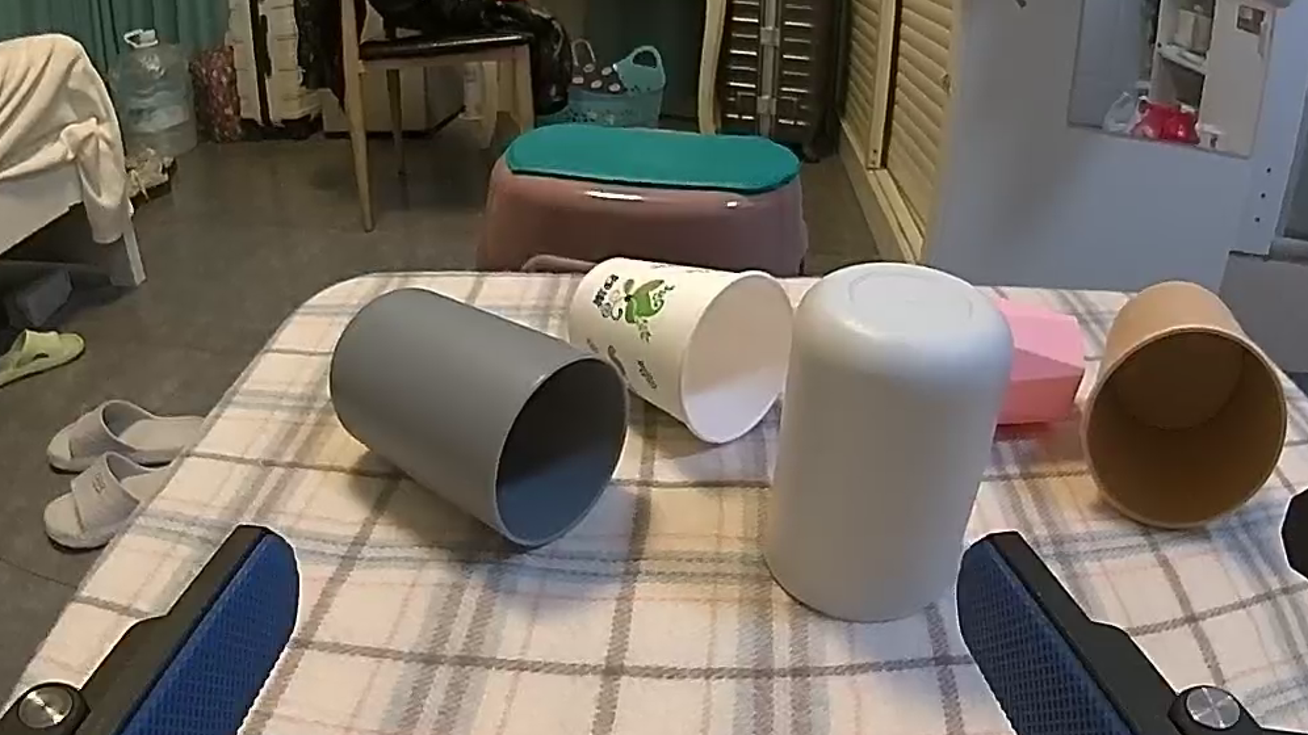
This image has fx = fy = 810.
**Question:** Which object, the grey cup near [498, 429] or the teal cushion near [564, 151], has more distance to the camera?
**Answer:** The more distant is the teal cushion.

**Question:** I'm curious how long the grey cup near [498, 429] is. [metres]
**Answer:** That's around 0.116 m.

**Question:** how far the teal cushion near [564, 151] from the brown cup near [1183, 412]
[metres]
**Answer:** About 0.661 m.

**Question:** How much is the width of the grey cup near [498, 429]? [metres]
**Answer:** About 0.066 m across.

